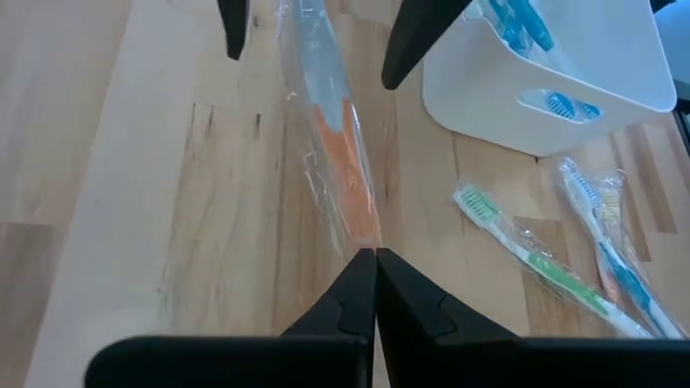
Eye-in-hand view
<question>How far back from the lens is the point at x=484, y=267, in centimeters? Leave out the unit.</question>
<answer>22.8</answer>
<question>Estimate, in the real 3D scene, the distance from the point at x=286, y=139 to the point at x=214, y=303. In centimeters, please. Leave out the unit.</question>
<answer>10.1</answer>
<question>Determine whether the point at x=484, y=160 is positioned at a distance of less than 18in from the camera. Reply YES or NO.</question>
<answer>YES.</answer>
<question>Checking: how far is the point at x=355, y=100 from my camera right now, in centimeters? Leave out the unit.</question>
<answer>24.0</answer>
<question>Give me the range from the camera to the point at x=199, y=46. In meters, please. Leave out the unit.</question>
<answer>0.216</answer>
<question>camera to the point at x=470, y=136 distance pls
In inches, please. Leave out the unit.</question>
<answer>10.3</answer>
